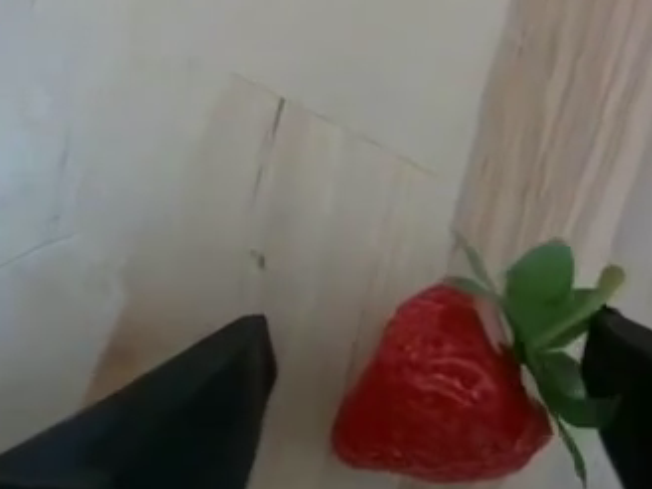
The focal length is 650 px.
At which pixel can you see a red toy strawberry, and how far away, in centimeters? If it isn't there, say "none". (442, 392), 10.0cm
